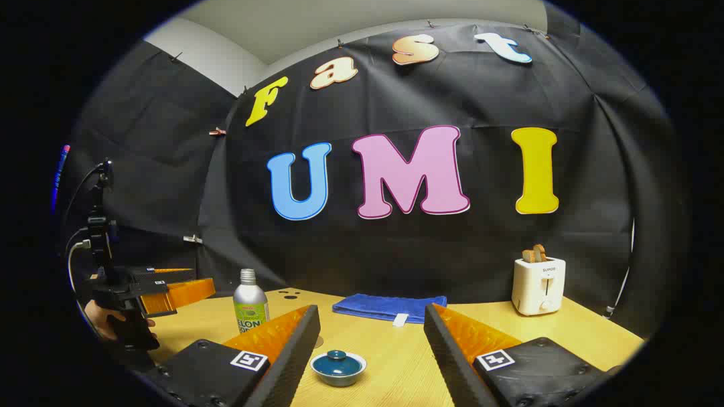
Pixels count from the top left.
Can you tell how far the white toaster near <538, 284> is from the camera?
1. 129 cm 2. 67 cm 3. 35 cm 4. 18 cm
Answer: 3
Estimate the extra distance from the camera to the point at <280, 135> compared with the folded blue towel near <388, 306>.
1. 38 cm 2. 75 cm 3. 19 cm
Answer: 1
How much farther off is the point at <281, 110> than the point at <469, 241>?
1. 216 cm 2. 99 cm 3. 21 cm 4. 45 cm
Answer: 4
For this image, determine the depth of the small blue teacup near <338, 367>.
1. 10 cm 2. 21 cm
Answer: 2
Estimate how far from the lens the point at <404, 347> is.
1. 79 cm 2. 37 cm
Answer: 2
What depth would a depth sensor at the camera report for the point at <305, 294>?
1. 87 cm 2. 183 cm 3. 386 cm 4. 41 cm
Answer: 1
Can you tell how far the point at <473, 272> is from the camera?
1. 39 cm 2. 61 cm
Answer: 2
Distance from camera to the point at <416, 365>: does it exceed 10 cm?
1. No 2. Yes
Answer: 2
